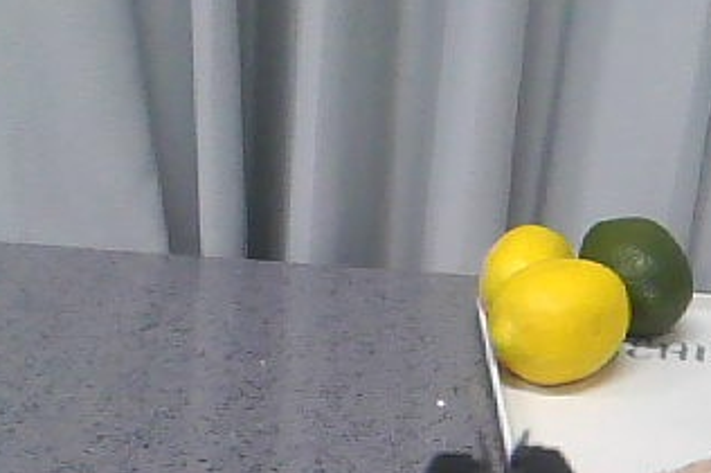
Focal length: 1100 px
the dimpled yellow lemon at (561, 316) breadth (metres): 0.073
